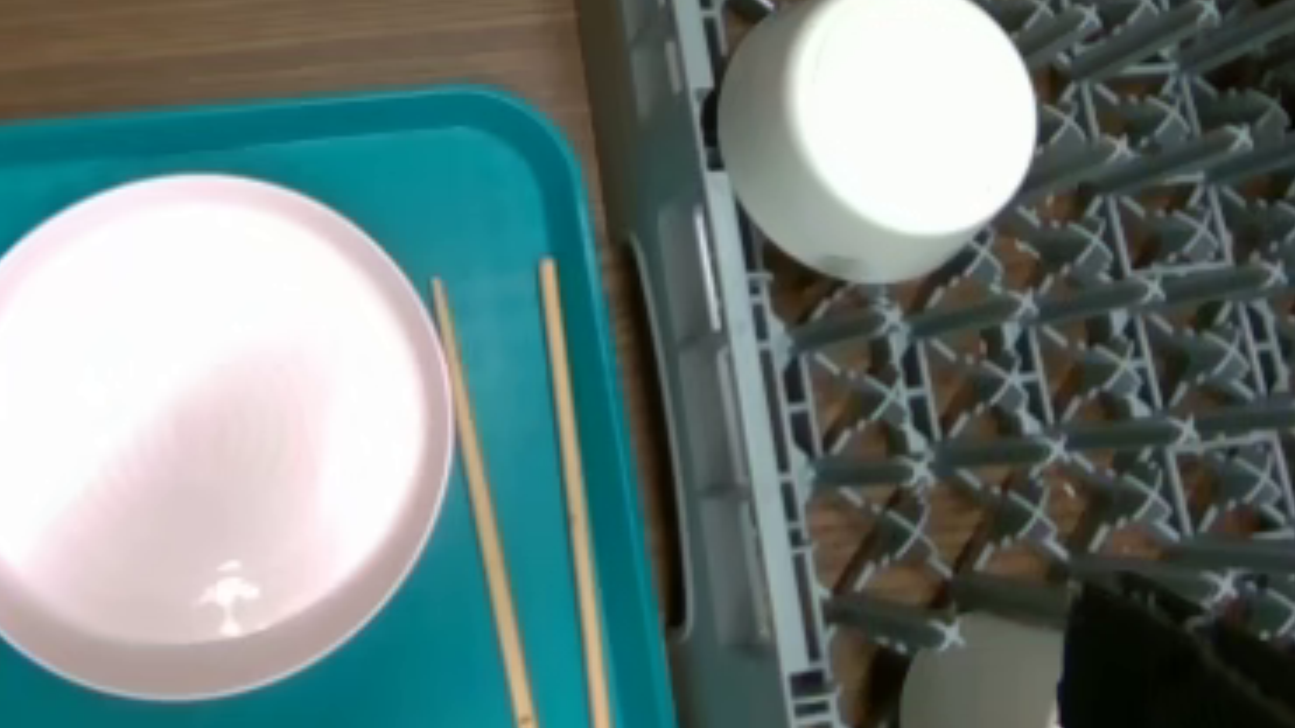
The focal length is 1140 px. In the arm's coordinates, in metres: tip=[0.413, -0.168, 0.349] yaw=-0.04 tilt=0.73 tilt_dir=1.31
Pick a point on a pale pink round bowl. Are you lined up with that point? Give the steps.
Pale pink round bowl: pixel (187, 435)
Where the gripper would land if it went straight down: (347, 529)
Offset right in the picture ≈ -0.060 m
Offset up in the picture ≈ 0.033 m
Picture right, in the arm's axes = (cos(yaw), sin(yaw)) = (cos(-0.04), sin(-0.04)) = (0.999, -0.040)
Picture up, in the arm's axes = (-sin(yaw), cos(yaw)) = (0.040, 0.999)
Move = offset right × picture right + offset up × picture up = -0.060 × (0.999, -0.040) + 0.033 × (0.040, 0.999) = (-0.059, 0.035) m
New position = tip + move = (0.413, -0.168) + (-0.059, 0.035) = (0.354, -0.133) m
Length of the move = √((-0.059)² + 0.035²) = 0.069 m
Lined up (within 0.02 m)? 0.069 ≥ 0.02, so no
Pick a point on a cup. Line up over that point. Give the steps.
Cup: pixel (880, 103)
Where the gripper would land if it went straight down: (347, 529)
Offset right in the picture ≈ 0.175 m
Offset up in the picture ≈ 0.148 m
Picture right, in the arm's axes = (cos(yaw), sin(yaw)) = (cos(-0.04), sin(-0.04)) = (0.999, -0.040)
Picture up, in the arm's axes = (-sin(yaw), cos(yaw)) = (0.040, 0.999)
Move = offset right × picture right + offset up × picture up = 0.175 × (0.999, -0.040) + 0.148 × (0.040, 0.999) = (0.181, 0.141) m
New position = tip + move = (0.413, -0.168) + (0.181, 0.141) = (0.594, -0.027) m
Length of the move = √(0.181² + 0.141²) = 0.229 m
Lined up before moving (within 0.02 m)? 0.229 ≥ 0.02, so no
